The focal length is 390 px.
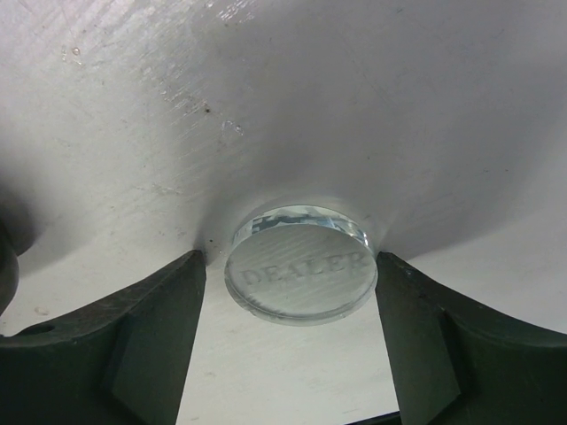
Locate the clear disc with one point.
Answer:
(300,266)

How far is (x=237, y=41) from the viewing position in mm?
100

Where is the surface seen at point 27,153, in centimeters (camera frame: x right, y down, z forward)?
(-8.2, -1.9, 12.4)

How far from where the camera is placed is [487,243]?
142 millimetres

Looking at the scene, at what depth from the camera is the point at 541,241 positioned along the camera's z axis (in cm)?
14.0

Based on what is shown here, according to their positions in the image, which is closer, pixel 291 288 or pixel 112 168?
pixel 112 168

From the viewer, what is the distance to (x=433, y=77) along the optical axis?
0.10 m

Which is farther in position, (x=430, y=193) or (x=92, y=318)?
(x=430, y=193)

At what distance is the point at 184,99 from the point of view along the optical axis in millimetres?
111

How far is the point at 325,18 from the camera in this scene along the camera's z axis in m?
0.10

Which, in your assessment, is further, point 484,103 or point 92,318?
point 484,103

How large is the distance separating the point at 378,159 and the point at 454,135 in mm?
24

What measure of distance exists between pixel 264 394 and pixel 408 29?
19.9cm

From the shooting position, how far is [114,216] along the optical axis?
0.14 m

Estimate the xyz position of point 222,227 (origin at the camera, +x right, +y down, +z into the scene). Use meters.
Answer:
(-0.022, 0.006, 0.141)

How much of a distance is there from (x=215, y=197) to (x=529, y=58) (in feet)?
0.33

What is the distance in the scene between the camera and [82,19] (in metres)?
0.10

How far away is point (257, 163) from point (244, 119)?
0.60 inches
